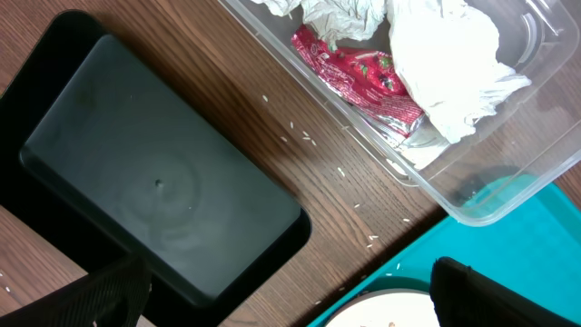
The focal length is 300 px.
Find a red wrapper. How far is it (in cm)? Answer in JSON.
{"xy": [356, 71], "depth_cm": 23.5}
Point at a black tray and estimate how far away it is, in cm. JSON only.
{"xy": [67, 217], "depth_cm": 29.8}
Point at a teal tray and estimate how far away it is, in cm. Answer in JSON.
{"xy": [523, 250], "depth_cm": 29.0}
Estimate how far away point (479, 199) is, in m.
0.194
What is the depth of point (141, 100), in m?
0.277
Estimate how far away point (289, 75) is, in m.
0.268
